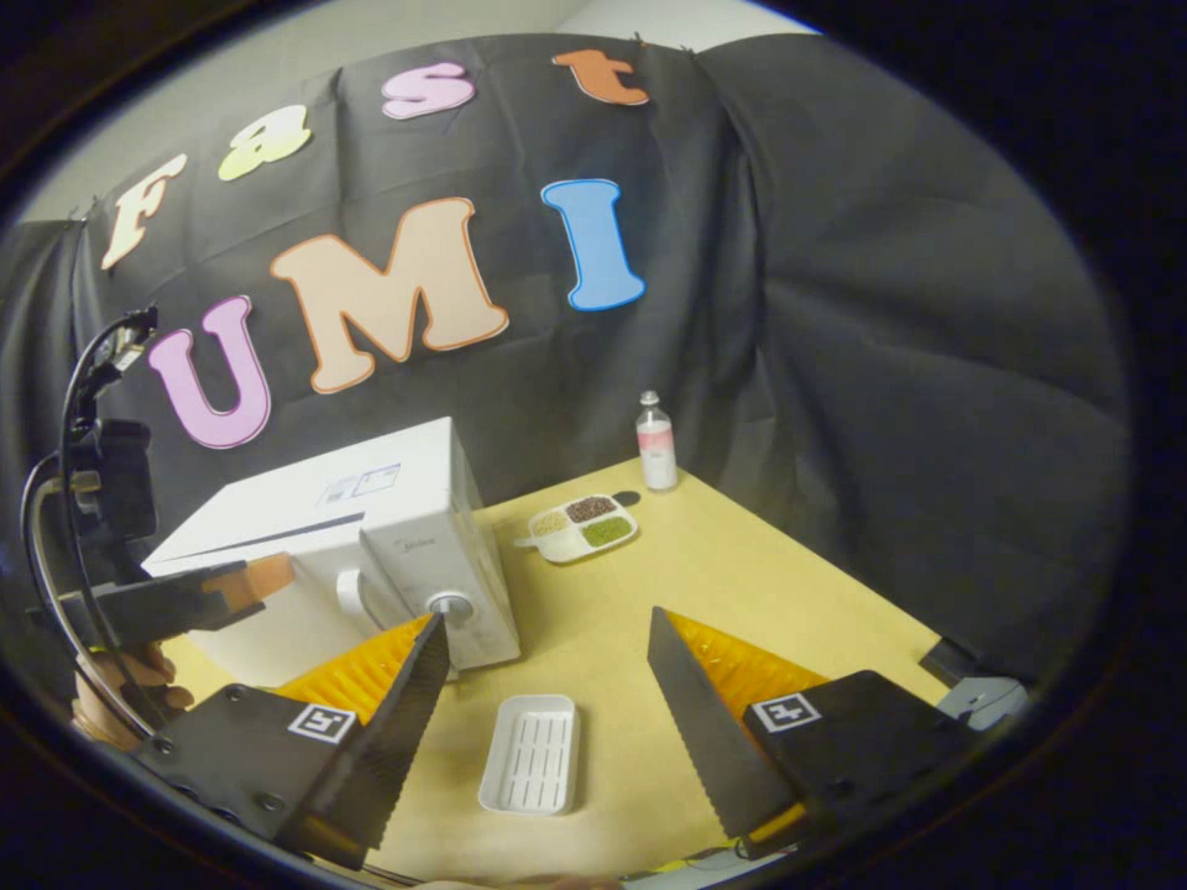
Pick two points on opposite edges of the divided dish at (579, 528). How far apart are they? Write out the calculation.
Physical span: about 16.9 cm
Edge pixels: (531, 547), (628, 511)
Apparent span = sqrt((628 - 531)^2 + (547 - 511)^2) = 103 px
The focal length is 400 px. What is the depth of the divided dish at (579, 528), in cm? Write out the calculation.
Distance = focal length * physical span / apparent span = 400 * 16.9 / 103 = 65.6 cm
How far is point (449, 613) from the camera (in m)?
0.332
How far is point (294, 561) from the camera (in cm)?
28.2
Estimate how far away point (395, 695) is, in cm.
8.2
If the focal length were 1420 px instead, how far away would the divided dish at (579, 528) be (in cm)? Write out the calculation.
Distance = focal length * physical span / apparent span = 1420 * 16.9 / 103 = 233.0 cm
